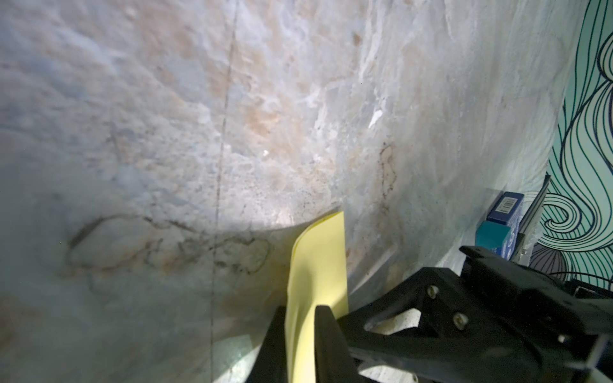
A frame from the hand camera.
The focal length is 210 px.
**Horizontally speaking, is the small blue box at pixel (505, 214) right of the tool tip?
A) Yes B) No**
A

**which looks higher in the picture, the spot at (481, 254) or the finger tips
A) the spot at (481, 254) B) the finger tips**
A

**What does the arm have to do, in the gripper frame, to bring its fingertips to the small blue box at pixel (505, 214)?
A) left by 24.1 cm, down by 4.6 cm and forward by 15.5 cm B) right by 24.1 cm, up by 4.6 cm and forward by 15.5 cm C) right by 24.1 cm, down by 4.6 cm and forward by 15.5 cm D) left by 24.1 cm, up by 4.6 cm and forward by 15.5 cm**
C

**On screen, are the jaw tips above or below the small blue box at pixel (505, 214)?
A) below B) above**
A

